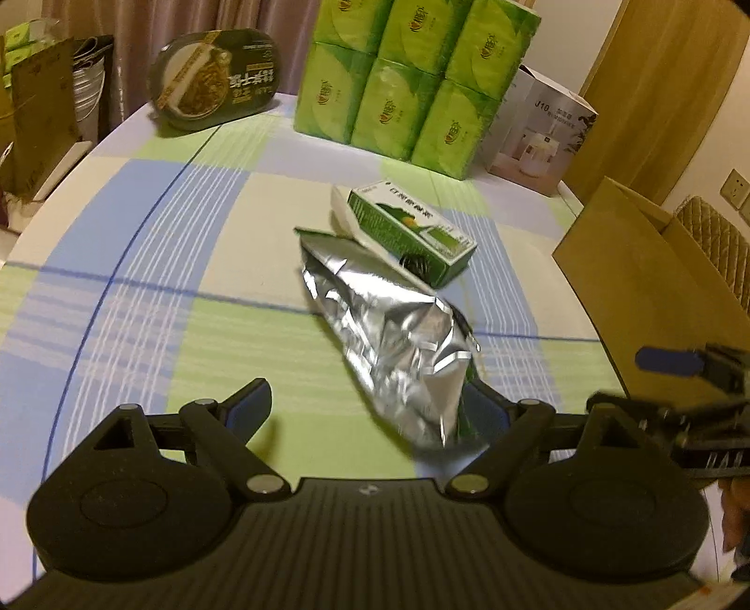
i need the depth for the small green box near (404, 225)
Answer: 29.3 cm
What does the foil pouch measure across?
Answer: 6.9 cm
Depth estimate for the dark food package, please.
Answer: 33.4 cm
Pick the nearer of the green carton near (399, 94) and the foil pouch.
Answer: the foil pouch
